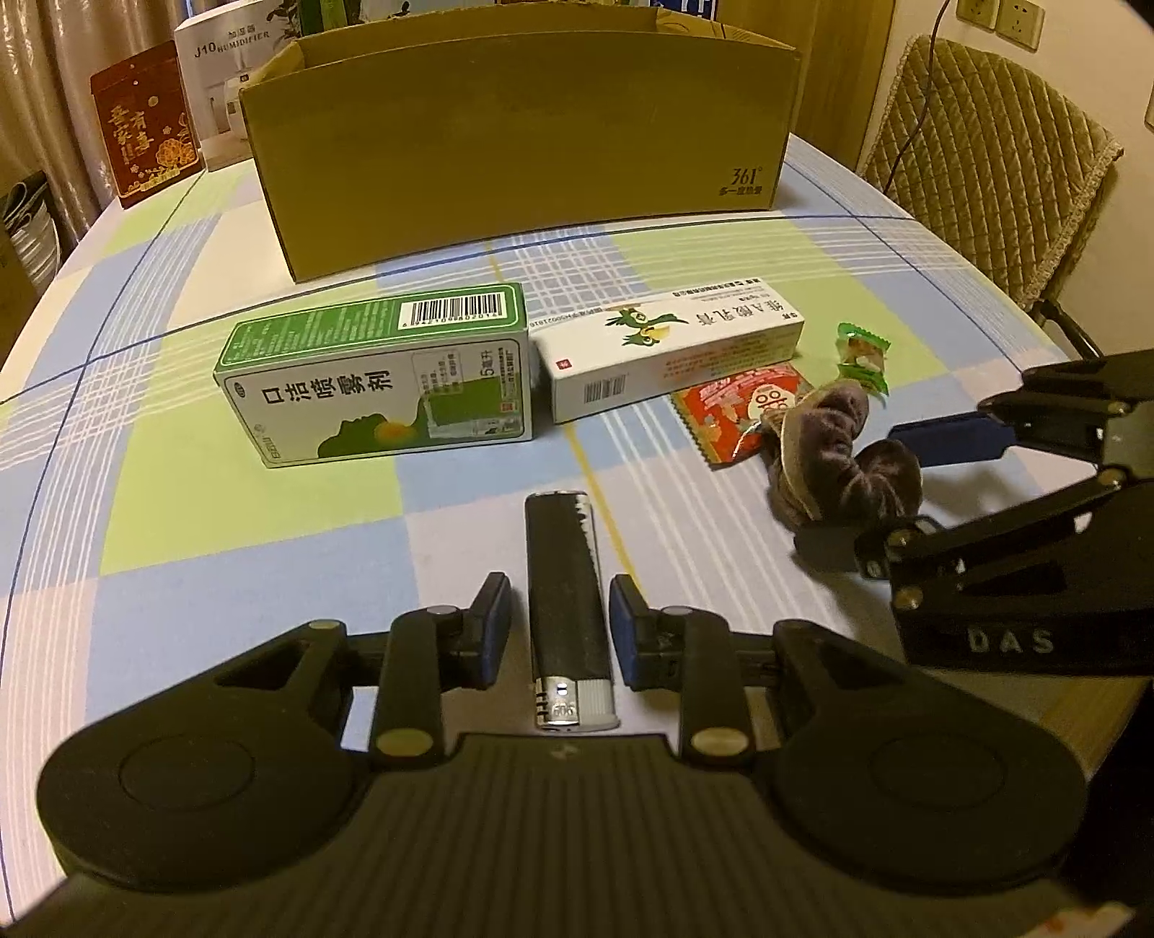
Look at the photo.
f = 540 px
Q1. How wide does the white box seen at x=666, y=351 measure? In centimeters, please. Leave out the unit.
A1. 4.5

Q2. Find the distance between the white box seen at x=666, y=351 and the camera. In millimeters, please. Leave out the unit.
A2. 213

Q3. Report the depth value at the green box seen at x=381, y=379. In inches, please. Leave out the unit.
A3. 7.1

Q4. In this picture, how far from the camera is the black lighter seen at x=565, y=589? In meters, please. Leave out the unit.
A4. 0.158

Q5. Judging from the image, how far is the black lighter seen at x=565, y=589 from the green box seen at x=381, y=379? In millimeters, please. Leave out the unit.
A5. 95

